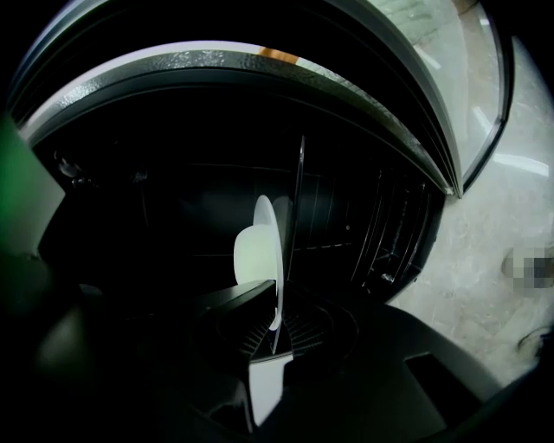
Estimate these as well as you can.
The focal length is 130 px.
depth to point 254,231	0.146 meters.
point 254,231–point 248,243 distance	0.017 meters.
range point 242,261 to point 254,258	0.019 meters.
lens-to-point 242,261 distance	0.148 meters.
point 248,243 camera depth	0.148 meters.
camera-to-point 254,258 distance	0.141 meters.
